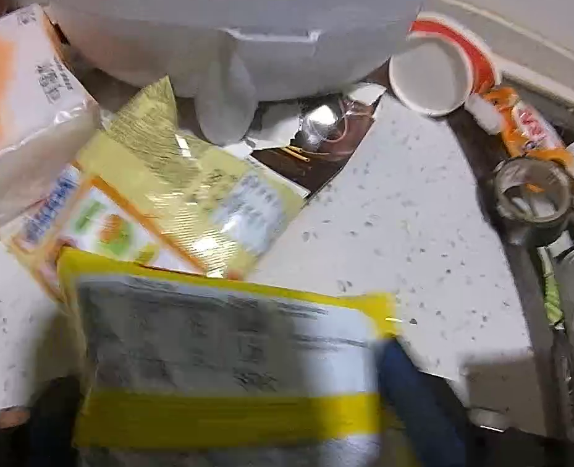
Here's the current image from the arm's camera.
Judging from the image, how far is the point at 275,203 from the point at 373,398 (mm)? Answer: 68
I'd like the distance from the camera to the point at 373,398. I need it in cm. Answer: 9.9
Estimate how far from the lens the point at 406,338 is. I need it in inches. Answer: 5.3
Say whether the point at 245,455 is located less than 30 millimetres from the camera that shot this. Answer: No
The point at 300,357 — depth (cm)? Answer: 9.7
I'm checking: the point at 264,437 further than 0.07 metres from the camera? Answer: Yes
